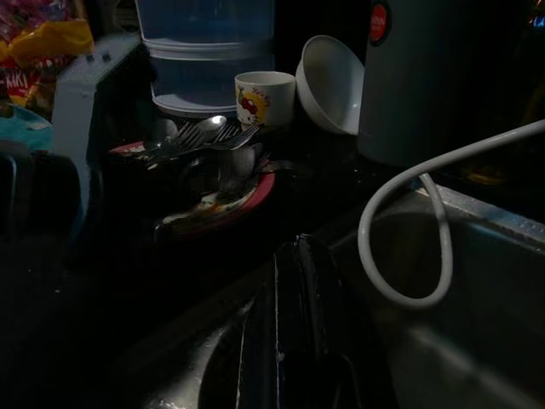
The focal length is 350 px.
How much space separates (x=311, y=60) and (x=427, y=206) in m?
0.25

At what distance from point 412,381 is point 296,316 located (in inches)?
16.34

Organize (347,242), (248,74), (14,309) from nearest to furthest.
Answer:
(14,309), (347,242), (248,74)

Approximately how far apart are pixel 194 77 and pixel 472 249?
0.47 m

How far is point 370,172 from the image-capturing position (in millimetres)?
404

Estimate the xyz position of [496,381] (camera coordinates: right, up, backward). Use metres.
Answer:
(0.259, -0.212, -0.391)

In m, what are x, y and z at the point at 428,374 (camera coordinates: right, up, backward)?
(0.188, -0.212, -0.407)

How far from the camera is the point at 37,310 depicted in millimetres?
230

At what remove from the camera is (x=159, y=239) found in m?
0.26

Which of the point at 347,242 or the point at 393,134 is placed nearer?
the point at 347,242

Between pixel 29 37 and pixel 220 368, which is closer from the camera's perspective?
pixel 220 368

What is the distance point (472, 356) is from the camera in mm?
408

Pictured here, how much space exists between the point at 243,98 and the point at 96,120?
29.3cm

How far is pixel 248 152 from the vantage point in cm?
36.7

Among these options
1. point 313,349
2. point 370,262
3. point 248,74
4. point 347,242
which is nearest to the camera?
point 313,349

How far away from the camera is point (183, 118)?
568 mm

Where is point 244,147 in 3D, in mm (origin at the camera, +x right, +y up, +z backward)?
(-30, 55, -372)

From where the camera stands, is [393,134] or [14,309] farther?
[393,134]

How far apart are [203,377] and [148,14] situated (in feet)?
1.81

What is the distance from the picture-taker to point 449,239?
361 mm

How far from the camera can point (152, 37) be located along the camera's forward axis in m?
0.57

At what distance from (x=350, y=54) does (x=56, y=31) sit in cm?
44.3

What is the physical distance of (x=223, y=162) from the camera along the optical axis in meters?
0.36
